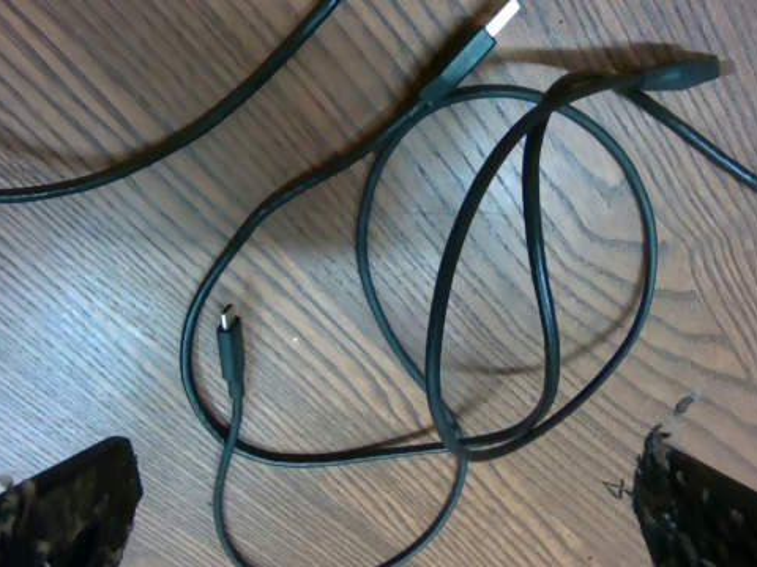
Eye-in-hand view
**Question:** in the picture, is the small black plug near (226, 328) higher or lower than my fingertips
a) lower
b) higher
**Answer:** b) higher

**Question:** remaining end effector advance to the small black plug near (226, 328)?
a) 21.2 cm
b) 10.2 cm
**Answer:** b) 10.2 cm

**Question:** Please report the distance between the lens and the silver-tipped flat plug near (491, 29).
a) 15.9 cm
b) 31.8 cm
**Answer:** a) 15.9 cm

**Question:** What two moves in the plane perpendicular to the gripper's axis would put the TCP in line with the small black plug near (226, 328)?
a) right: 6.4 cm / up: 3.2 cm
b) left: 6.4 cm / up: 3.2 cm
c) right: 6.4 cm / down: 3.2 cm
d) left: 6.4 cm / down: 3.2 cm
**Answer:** d) left: 6.4 cm / down: 3.2 cm

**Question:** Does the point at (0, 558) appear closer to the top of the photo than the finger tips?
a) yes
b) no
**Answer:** b) no

